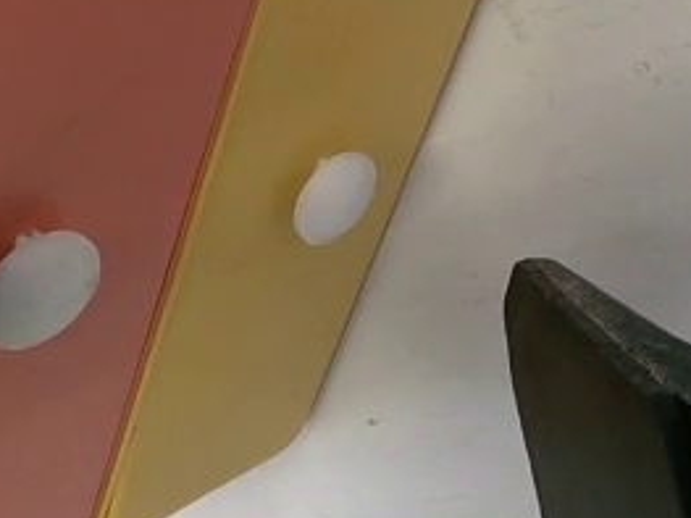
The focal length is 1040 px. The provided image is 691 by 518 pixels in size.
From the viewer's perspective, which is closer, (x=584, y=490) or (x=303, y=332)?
(x=584, y=490)

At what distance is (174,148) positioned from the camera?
0.170 m

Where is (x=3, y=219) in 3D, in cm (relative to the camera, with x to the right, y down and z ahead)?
(-5.0, -0.6, 14.9)

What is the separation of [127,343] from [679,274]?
11.1cm

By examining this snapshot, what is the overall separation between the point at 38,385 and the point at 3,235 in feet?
0.126

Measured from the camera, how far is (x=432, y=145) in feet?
0.801

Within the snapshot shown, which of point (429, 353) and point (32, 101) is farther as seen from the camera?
point (429, 353)

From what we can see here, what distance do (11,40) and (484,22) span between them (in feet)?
0.411

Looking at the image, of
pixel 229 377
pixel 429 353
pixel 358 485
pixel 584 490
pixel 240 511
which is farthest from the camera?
pixel 240 511

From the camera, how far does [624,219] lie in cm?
21.9

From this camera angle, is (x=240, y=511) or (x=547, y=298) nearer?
(x=547, y=298)

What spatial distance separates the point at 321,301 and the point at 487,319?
0.039 m

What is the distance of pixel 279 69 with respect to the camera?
18.0 cm

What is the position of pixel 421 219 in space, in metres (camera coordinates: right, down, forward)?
(0.018, -0.010, 0.251)

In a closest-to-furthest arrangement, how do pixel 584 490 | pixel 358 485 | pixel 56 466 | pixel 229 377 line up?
1. pixel 584 490
2. pixel 56 466
3. pixel 229 377
4. pixel 358 485

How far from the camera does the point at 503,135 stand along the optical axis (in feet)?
0.761

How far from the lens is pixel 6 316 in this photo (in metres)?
0.155

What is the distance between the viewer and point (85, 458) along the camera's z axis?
0.678 feet

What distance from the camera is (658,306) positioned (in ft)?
0.720

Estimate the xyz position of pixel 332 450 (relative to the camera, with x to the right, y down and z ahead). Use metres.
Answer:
(-0.004, 0.052, 0.287)

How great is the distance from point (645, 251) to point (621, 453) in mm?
120

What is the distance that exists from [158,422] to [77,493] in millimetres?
22

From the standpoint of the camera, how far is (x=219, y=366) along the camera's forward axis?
0.226m
